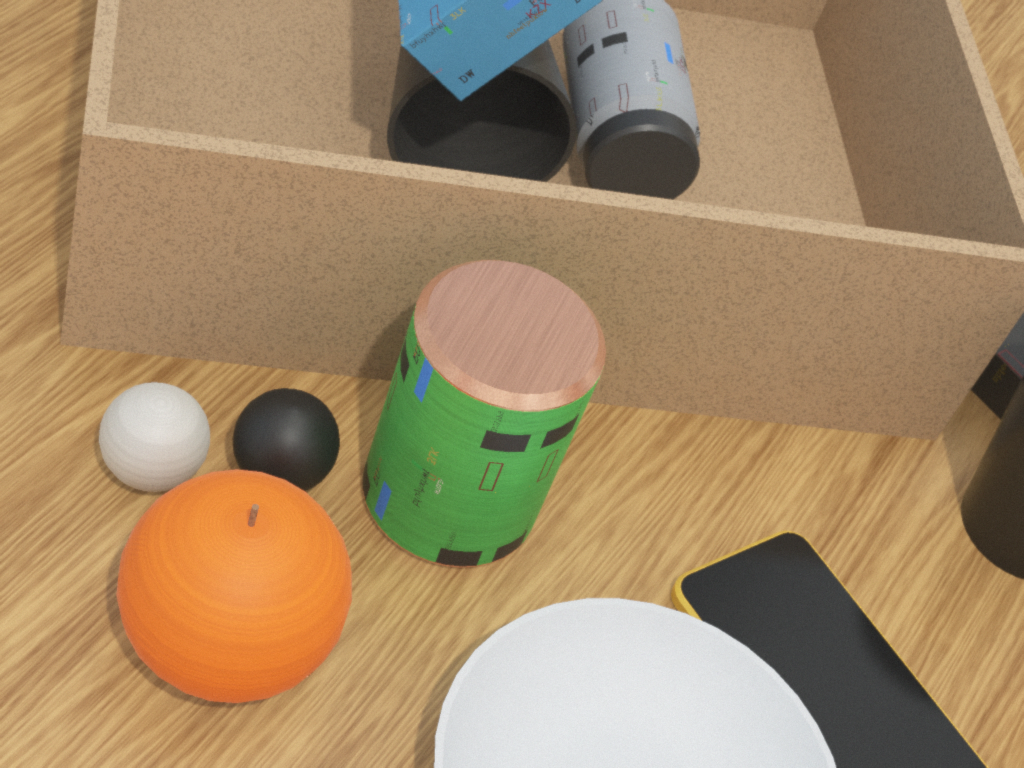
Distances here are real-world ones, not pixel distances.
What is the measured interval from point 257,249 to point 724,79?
1.170 ft

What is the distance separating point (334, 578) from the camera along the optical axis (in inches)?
25.53

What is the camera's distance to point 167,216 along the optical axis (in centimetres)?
71.4

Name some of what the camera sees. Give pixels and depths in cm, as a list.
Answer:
- jar (632, 99): 87.0 cm
- ball (154, 437): 70.0 cm

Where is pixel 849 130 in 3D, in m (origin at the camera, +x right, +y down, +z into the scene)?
(0.179, -0.135, 0.977)

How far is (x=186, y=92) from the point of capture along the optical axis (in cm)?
87.9

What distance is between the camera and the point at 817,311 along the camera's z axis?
78.4cm

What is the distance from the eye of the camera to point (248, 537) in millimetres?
634

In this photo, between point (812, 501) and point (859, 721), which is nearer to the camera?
point (859, 721)

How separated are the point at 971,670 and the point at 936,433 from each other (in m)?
0.13

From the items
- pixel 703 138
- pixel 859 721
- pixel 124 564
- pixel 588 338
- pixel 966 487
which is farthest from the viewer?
pixel 703 138

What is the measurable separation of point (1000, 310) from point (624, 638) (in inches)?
8.87

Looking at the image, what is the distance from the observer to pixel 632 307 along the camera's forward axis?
0.77 meters

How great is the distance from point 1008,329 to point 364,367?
281 millimetres

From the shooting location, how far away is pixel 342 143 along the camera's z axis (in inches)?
34.80

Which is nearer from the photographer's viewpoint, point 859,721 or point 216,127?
point 859,721

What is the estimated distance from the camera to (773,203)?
0.94 meters

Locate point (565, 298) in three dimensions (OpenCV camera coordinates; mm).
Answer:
(20, -33, 701)
